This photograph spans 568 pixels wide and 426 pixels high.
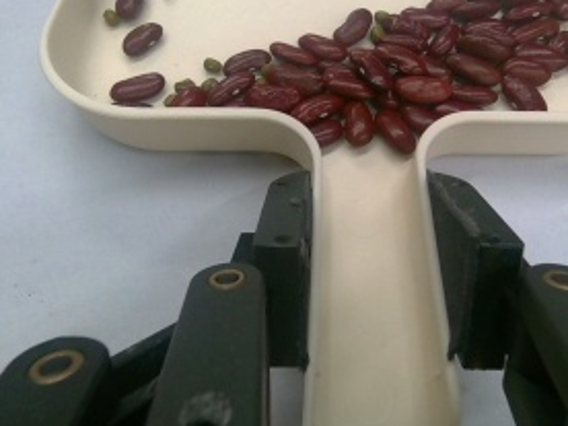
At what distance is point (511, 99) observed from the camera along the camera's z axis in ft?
0.371

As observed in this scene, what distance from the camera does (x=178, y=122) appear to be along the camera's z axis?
0.324 ft

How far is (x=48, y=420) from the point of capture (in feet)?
0.165

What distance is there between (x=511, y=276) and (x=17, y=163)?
13.0 centimetres

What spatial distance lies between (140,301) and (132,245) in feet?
0.050

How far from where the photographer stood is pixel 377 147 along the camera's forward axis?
108mm

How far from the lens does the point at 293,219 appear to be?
7.8 centimetres

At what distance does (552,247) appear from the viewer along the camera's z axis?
0.111m

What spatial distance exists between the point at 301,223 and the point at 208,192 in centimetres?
5.3

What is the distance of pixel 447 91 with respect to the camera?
0.108m

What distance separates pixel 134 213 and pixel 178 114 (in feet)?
0.123

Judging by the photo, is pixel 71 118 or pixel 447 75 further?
pixel 71 118

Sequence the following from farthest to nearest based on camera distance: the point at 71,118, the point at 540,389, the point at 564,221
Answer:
the point at 71,118, the point at 564,221, the point at 540,389

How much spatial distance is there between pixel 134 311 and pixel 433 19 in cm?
11.4

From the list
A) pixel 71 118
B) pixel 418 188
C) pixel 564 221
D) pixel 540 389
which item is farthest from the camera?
pixel 71 118

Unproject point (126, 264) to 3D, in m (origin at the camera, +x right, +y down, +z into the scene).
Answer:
(-0.039, 0.013, 0.116)

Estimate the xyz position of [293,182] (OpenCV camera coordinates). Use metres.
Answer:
(0.002, -0.006, 0.092)

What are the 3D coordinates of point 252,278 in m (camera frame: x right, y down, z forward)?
(-0.005, 0.010, 0.069)

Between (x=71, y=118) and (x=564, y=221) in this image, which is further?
(x=71, y=118)

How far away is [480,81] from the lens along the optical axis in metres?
0.115

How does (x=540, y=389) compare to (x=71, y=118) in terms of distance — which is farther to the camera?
(x=71, y=118)

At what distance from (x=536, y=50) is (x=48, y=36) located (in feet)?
0.416

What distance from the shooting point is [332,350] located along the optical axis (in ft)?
0.292
